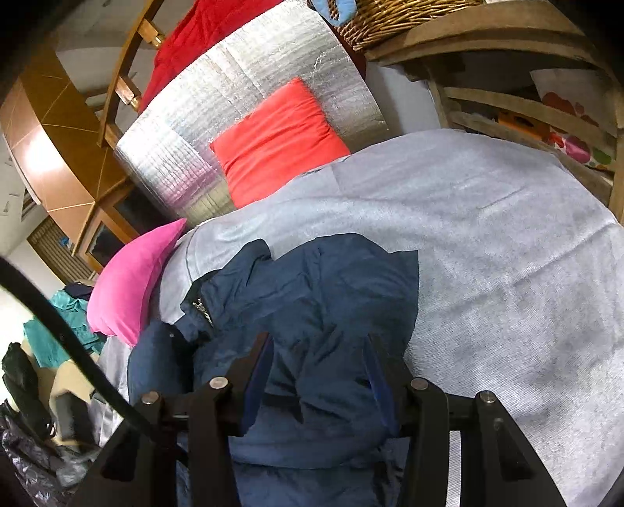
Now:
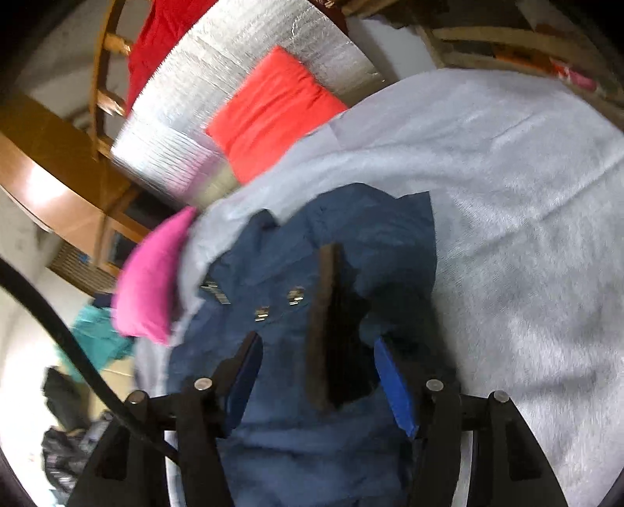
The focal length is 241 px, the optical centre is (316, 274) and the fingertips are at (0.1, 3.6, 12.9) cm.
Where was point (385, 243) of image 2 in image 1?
[376, 293]
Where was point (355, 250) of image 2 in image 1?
[349, 295]
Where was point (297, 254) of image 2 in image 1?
[290, 290]
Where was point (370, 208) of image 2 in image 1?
[366, 260]
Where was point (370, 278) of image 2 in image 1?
[361, 322]
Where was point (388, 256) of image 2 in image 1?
[377, 305]
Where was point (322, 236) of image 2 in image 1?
[316, 277]
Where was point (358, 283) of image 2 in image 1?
[349, 324]
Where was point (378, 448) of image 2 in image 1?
[353, 468]
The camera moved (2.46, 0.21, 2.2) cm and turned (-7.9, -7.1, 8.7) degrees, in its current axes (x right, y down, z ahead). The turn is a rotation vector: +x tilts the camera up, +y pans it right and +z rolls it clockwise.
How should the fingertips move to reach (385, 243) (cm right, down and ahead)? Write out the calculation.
Same point in image 1: (376, 293)
Lens distortion: small
With the camera's turn undone = (376, 293) rotated by (7.9, 7.1, -8.7) degrees = (409, 248)
Parallax in x = 409 - 385 = 24 px
Pixels from centre = 409 - 316 = 93 px
Depth = (focal length × move right - pixels from centre × move ahead) / parallax = (241 × 2.46 - 93 × 2.2) / 24 = (592.86 - 204.6) / 24 = 388.26 / 24 = 16.2 cm
Right of the camera ≈ 4.8 cm
Down from the camera ≈ -2.1 cm
From the fingertips = (right, down, depth) - fingertips = (4.8, -2.1, 16.2) - (0.1, 3.6, 12.9) = (4.7, -5.7, 3.3) cm
If I closed now, would that point be between the fingertips? no
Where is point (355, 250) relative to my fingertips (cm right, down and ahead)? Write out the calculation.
Same point in image 1: (349, 295)
Lens distortion: small
With the camera's turn undone = (349, 295) rotated by (7.9, 7.1, -8.7) degrees = (380, 254)
Parallax in x = 380 - 355 = 25 px
Pixels from centre = 380 - 316 = 64 px
Depth = (focal length × move right - pixels from centre × move ahead) / parallax = (241 × 2.46 - 64 × 2.2) / 25 = (592.86 - 140.8) / 25 = 452.06 / 25 = 18.1 cm
Right of the camera = (x - centre x) × depth / focal length = (355 - 316) × 18.1 / 241 = 2.9 cm
Down from the camera = (y - centre y) × depth / focal length = (250 - 274) × 18.1 / 241 = -1.8 cm
From the fingertips = (right, down, depth) - fingertips = (2.9, -1.8, 18.1) - (0.1, 3.6, 12.9) = (2.8, -5.4, 5.2) cm
If I closed now, would that point be between the fingertips? no
